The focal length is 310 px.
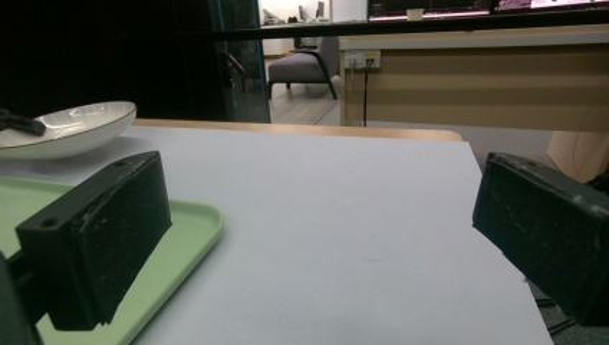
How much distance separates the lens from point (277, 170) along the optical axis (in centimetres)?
37.3

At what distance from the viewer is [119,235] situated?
0.227ft

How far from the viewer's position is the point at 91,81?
3.406 feet

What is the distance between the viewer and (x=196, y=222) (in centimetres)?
27.7

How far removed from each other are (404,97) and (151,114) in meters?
1.141

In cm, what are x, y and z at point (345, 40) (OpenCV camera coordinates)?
(18.6, -58.9, 140.0)

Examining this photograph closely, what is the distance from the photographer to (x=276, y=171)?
1.216 ft

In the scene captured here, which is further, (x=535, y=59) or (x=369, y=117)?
(x=369, y=117)

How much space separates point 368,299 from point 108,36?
1.255m

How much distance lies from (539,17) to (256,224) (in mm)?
1163

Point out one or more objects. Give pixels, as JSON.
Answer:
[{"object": "bowl", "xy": [68, 130]}]

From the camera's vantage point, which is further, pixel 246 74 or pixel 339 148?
pixel 246 74

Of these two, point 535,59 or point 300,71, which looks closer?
point 535,59

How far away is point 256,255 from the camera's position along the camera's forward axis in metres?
0.243

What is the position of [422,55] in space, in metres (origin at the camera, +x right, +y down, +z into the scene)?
(0.532, -0.522, 1.391)

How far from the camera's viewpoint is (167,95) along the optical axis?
4.318 ft

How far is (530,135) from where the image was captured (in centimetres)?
206.0

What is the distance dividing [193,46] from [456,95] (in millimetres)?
1211
